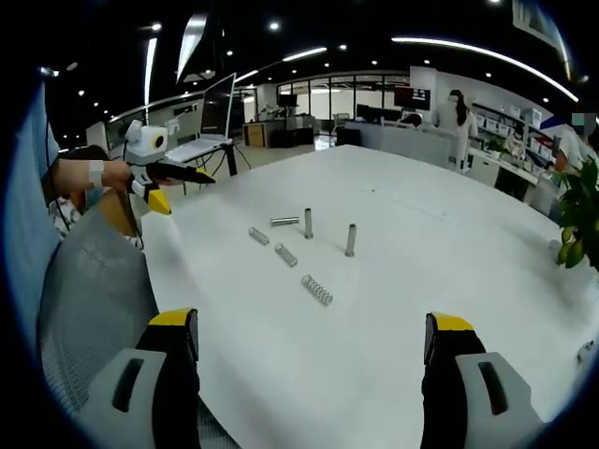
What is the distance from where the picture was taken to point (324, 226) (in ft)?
1.33

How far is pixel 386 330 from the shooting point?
209mm

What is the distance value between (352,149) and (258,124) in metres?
4.25

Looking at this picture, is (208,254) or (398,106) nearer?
(208,254)

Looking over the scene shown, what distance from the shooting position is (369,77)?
421.5 cm

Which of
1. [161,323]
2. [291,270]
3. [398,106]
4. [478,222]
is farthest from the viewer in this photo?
[398,106]

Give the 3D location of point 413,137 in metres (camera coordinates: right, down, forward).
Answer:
(0.672, -0.587, 1.035)

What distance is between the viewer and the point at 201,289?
10.59 inches

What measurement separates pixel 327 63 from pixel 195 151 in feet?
20.01

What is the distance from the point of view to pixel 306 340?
20.7 cm

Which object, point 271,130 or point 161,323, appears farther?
point 271,130

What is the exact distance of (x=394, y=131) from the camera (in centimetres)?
107.6

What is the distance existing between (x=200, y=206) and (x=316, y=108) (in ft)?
19.74

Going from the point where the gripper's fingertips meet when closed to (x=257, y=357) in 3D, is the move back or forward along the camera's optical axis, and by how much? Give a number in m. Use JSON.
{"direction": "forward", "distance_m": 0.061}

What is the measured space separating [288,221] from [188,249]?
0.724 feet

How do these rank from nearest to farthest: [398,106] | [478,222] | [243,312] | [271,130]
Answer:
[243,312]
[478,222]
[398,106]
[271,130]

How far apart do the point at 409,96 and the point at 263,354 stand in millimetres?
3658

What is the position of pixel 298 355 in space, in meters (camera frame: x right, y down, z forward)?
(-0.010, 0.142, 0.190)

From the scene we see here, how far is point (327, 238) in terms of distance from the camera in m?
0.37

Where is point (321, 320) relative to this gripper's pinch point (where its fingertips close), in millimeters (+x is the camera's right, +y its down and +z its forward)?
(14, 52, 105)

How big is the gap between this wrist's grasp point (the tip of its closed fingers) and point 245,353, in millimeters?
130

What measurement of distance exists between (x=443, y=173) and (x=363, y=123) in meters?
4.10

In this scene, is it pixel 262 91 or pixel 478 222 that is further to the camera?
pixel 262 91

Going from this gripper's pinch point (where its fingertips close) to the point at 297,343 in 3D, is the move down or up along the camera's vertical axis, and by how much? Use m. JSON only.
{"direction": "down", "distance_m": 0.071}

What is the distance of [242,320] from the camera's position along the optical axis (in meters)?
0.23

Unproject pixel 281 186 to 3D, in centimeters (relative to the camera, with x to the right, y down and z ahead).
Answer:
(-8.0, -13.1, 59.8)

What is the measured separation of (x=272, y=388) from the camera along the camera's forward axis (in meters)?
0.15
